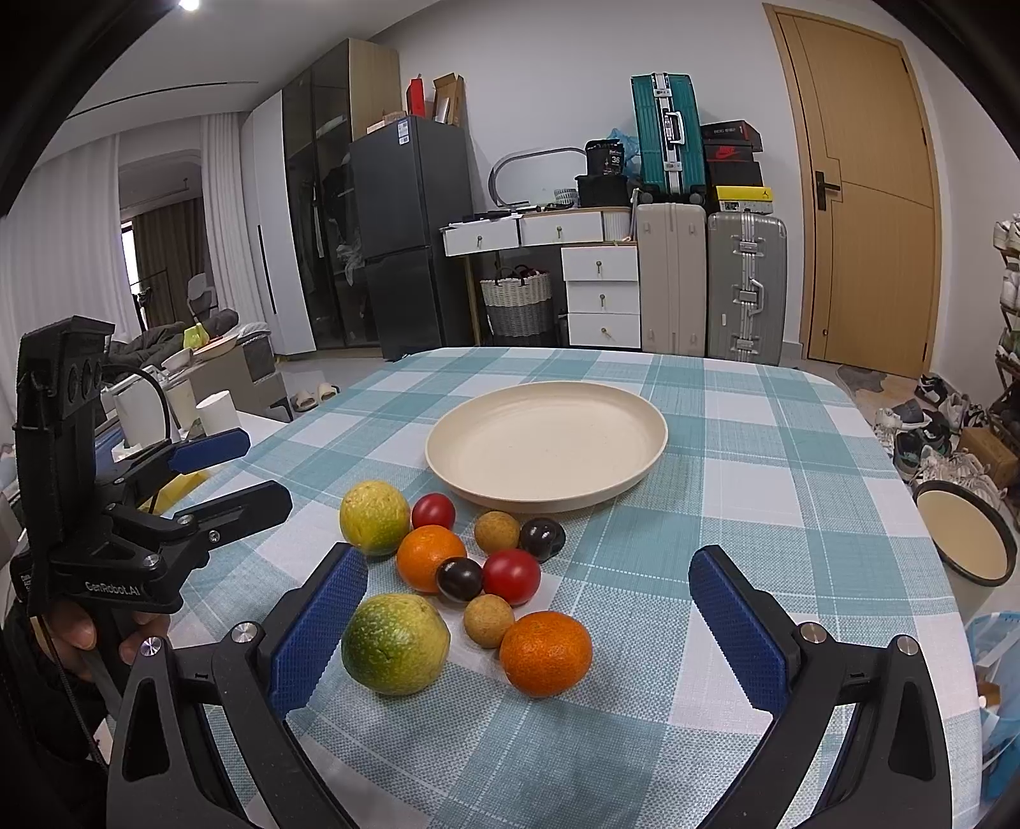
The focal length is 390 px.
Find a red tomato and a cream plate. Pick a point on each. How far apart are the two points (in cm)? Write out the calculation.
Red tomato: at (511, 574), depth ≈ 19.3 cm
Cream plate: at (533, 447), depth ≈ 34.3 cm
Difference across the image ≈ 6.4 cm
Depth difference = 34.3 − 19.3 = 15.0 cm
Distance = √(difference across the image² + depth difference²) = √(6.4² + 15.0²) = 16.3 cm
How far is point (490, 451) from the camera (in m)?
0.345
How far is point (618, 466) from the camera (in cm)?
30.3
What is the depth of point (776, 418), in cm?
35.3
